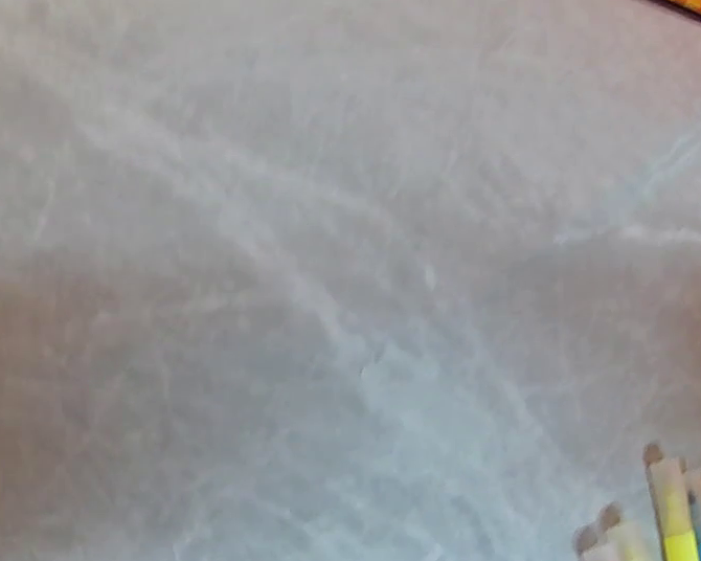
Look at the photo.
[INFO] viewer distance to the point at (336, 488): 24 centimetres
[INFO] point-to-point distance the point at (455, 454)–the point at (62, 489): 14 centimetres
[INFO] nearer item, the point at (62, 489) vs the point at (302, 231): The point at (62, 489)
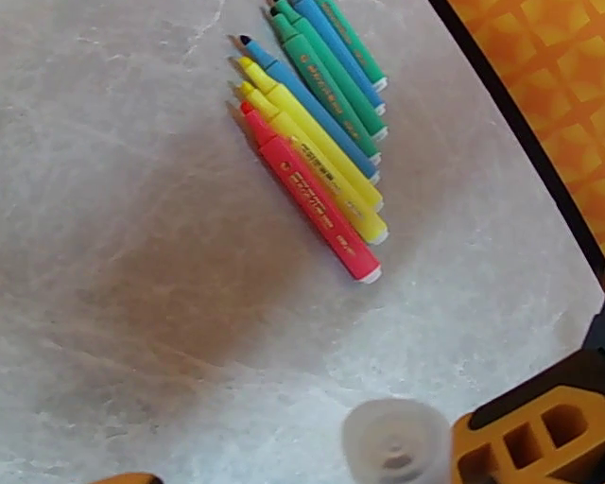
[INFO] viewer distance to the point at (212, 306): 29 centimetres
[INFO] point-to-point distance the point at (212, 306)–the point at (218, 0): 20 centimetres
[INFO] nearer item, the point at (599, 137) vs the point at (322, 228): The point at (322, 228)
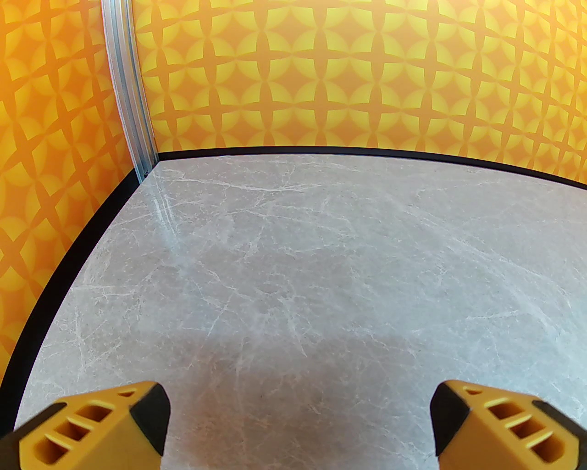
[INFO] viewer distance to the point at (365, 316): 22 centimetres
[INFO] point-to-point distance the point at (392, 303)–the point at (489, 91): 37 centimetres
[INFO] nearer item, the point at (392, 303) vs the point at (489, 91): The point at (392, 303)
